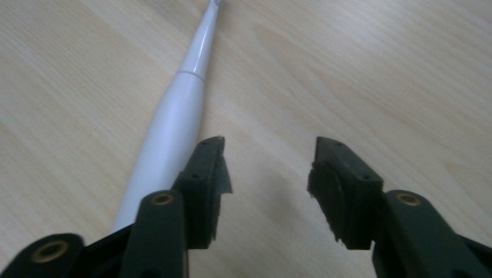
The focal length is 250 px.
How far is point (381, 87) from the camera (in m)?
0.166
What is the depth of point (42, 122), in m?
0.140
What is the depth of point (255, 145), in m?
0.146
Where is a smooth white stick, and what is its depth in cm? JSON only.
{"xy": [169, 141], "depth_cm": 12.7}
